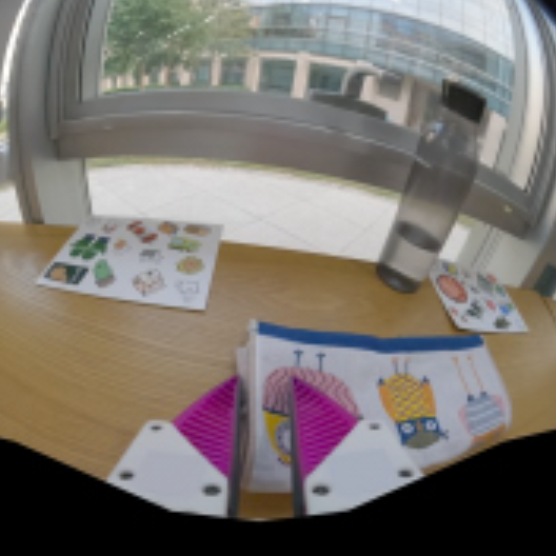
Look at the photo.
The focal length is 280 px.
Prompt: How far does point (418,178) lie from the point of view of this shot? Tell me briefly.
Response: Its depth is about 24.5 centimetres.

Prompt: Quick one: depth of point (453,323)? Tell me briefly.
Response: 29.0 centimetres or so.

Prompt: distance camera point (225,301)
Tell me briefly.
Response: It's 26.3 centimetres away.

